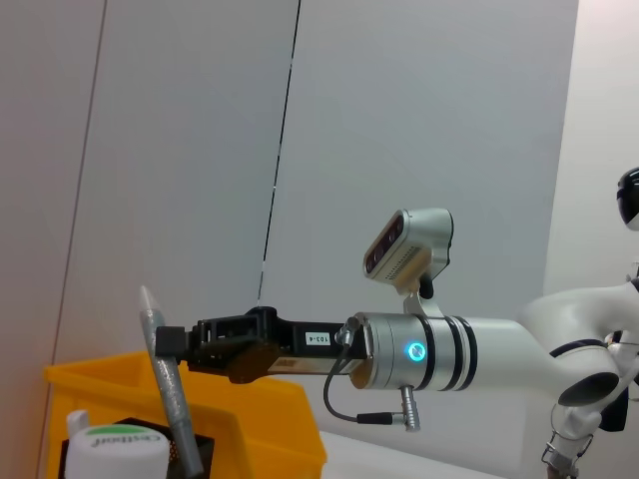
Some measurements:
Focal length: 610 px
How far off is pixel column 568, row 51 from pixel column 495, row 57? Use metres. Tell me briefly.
Between pixel column 495, row 57 and pixel column 568, row 51, the distance is 0.094 m.

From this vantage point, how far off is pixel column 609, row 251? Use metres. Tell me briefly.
The z-distance from the camera to pixel column 609, row 251 is 2.419 m.

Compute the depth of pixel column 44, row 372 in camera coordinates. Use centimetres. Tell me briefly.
Pixel column 44, row 372 sits 53.7 cm from the camera.

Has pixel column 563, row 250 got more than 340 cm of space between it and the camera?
No

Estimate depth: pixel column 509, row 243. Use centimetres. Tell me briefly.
The z-distance from the camera to pixel column 509, row 243 is 83.6 cm.

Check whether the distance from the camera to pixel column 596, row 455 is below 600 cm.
Yes

